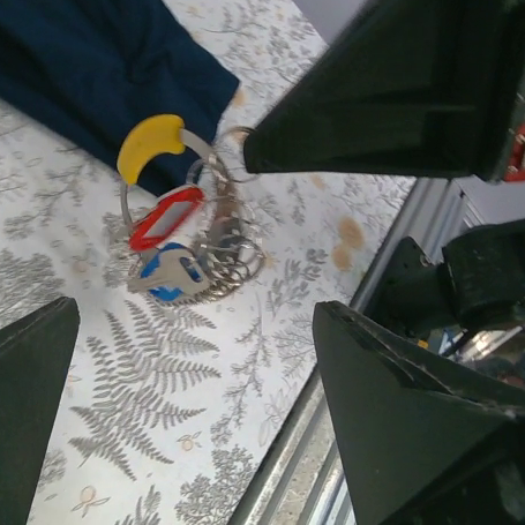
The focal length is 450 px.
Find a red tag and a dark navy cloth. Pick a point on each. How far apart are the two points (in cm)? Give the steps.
Red tag: at (177, 204), depth ≈ 19.0 cm
Dark navy cloth: at (84, 51), depth ≈ 34.1 cm
Gap in the image plane ≈ 15.6 cm
Depth gap = 34.1 - 19.0 = 15.1 cm
Total distance = √(gap in the image plane² + depth gap²) = √(15.6² + 15.1²) = 21.7 cm
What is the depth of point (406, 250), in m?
0.528
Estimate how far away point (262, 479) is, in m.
0.331
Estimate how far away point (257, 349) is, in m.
0.370
